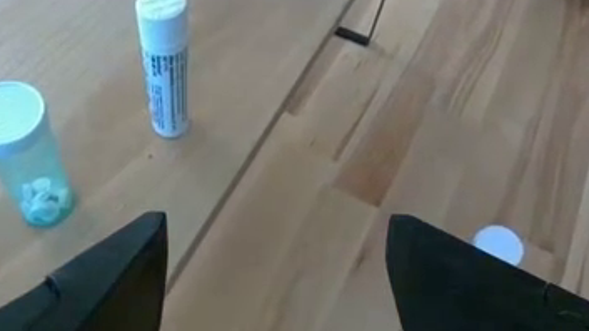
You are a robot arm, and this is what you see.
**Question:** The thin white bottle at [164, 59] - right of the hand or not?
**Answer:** Nope

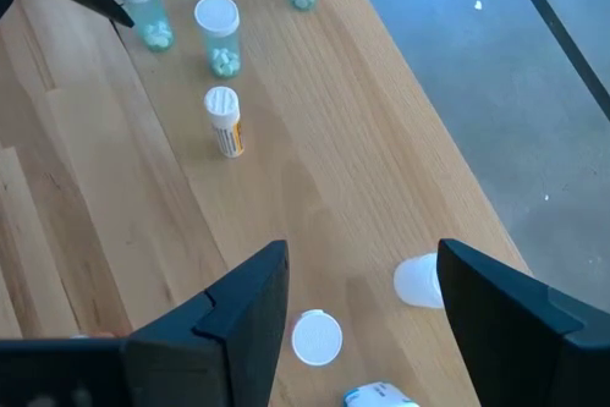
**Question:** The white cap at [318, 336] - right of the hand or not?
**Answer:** Nope

